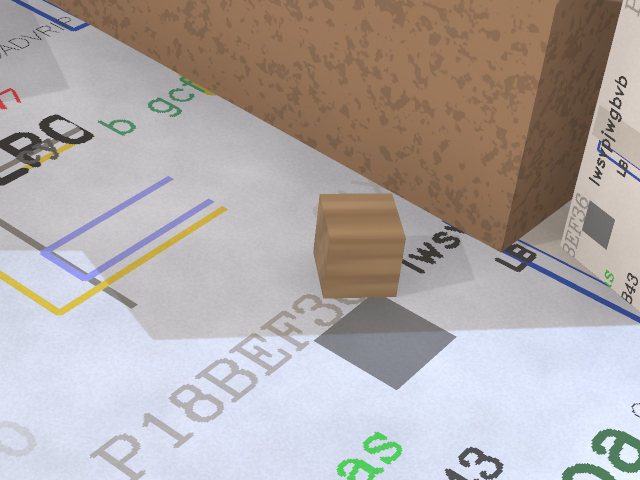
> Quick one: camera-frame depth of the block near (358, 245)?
13.3 inches.
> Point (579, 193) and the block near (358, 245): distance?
2.6 inches.
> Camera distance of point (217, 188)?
15.0 inches.
